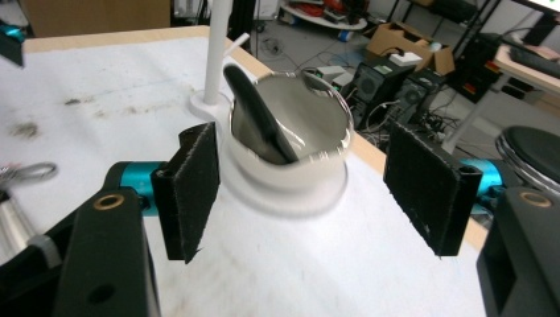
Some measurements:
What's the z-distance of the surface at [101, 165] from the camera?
12.2 inches.
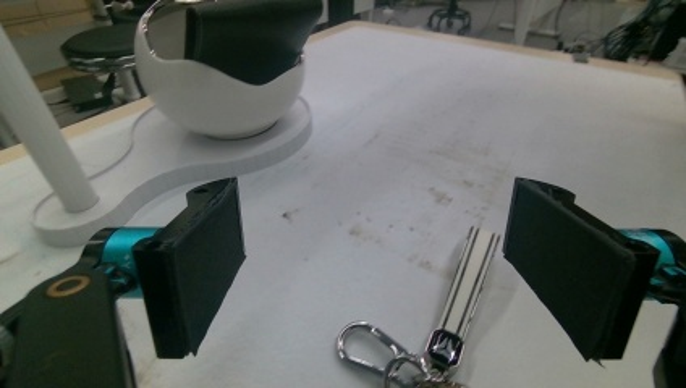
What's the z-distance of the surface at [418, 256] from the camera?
8.7 inches.
